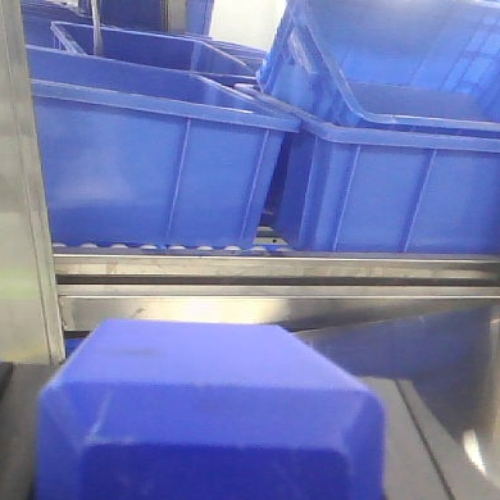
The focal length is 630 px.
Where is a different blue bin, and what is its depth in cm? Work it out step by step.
Location: (210, 454)
Opposite edges: (37, 467), (381, 467)
Size in pixels = 381 − 37 = 344 px
Actual size ≈ 4.2 cm
Depth = focal length × actual size ÷ size in pixels = 630 × 4.2 ÷ 344 = 7.7 cm
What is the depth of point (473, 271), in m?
0.789
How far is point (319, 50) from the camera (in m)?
0.765
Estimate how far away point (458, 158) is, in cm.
74.4
